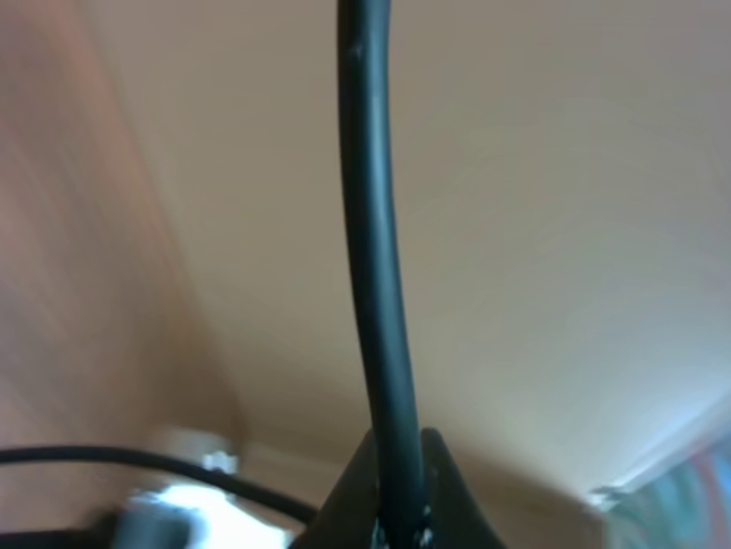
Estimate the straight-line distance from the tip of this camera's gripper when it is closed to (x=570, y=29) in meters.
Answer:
0.34

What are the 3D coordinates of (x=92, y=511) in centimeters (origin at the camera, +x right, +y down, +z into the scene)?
(-31.5, 27.4, 59.4)

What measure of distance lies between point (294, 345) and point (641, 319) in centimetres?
46.4

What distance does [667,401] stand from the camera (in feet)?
2.06

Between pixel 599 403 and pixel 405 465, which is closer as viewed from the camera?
pixel 405 465

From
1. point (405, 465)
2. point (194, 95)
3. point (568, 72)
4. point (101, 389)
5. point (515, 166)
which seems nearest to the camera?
point (405, 465)

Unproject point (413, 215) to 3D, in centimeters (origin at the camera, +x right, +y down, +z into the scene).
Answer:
(4.9, -5.9, 49.2)

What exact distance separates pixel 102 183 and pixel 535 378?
22.07 inches

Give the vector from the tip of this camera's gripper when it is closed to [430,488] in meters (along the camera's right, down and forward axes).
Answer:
(0.002, -0.005, -0.028)

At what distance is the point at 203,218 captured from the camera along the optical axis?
0.58 meters

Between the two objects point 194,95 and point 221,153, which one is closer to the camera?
point 194,95

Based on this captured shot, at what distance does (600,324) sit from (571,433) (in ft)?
0.92

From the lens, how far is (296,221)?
541mm

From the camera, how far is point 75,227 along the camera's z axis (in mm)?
479

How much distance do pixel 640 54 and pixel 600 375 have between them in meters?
0.42

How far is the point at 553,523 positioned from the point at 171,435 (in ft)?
2.49

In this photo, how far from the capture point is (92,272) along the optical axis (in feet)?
1.69

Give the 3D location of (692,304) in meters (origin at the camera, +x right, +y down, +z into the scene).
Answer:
(0.346, 0.031, 0.492)

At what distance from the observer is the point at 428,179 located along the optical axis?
17.88 inches

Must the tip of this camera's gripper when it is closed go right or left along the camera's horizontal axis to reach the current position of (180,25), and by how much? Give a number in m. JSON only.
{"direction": "left", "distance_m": 0.154}

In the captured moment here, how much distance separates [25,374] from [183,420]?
34.9 cm

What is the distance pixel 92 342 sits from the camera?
1.759 ft

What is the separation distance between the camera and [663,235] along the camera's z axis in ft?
1.44

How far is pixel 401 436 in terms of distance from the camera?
0.06 meters

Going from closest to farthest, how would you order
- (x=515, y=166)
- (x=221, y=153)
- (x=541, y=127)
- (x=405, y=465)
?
(x=405, y=465) < (x=541, y=127) < (x=515, y=166) < (x=221, y=153)

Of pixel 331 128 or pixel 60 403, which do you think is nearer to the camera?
pixel 331 128

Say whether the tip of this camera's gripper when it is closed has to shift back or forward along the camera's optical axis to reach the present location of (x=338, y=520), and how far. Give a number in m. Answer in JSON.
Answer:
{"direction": "back", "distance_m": 0.035}
